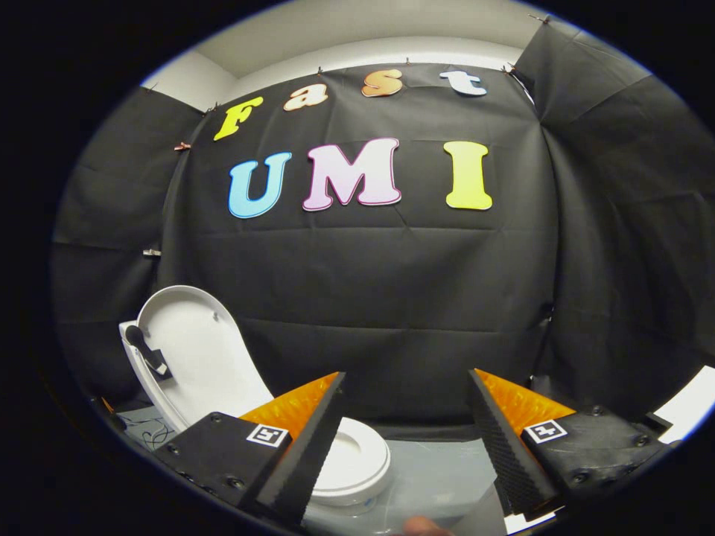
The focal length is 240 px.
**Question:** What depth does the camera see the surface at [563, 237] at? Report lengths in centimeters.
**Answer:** 68.3 centimeters

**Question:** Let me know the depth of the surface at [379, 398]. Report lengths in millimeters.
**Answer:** 804 millimeters

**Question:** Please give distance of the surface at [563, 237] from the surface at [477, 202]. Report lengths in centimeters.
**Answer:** 38.7 centimeters

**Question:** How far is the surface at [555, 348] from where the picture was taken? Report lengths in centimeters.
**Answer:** 62.2 centimeters

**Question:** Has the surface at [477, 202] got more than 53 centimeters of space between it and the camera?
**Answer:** Yep

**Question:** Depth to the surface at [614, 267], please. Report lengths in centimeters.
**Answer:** 45.0 centimeters

